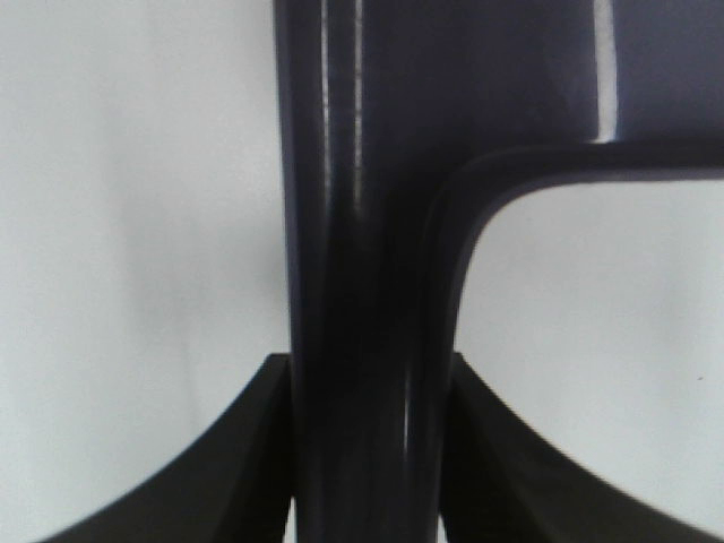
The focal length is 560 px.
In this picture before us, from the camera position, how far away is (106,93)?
16.3 centimetres

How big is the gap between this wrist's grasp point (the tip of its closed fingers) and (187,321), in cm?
8.1

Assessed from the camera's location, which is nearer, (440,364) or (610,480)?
(440,364)

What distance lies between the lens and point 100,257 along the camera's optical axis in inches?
6.85

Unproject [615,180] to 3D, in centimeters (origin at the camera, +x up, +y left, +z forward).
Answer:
(2.0, -7.9, 17.3)

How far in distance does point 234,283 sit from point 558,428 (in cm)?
12.0

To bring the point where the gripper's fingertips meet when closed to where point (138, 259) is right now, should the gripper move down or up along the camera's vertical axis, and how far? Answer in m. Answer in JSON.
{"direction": "up", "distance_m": 0.028}

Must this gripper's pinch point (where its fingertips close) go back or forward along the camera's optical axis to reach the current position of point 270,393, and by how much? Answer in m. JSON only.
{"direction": "back", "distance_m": 0.023}

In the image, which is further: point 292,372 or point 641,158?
point 641,158

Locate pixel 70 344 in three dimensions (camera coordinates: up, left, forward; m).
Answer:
(-0.031, 0.093, 0.180)

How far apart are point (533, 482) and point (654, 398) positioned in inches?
5.66

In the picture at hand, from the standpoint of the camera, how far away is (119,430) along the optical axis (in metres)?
0.187

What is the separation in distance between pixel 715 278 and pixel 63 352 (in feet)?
0.692

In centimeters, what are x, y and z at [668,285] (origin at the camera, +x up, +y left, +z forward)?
(-1.2, -9.9, 18.2)

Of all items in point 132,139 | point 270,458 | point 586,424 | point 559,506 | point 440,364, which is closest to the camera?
point 559,506

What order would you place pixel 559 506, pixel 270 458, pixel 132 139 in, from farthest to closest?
pixel 132 139 → pixel 270 458 → pixel 559 506

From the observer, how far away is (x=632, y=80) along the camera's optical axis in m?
0.163

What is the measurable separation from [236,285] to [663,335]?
140 mm

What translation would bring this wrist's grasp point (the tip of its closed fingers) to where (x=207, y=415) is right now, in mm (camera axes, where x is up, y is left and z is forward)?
(-24, 51, 66)

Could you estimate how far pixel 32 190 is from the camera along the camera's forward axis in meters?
0.169

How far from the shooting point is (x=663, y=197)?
0.575ft

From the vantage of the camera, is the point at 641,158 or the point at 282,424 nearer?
the point at 282,424

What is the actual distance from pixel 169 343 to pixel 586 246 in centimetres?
13.7

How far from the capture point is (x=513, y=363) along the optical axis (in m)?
0.187

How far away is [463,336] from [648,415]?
0.071 meters

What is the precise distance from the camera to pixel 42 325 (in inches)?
7.03

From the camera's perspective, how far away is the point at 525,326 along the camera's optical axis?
7.24 inches
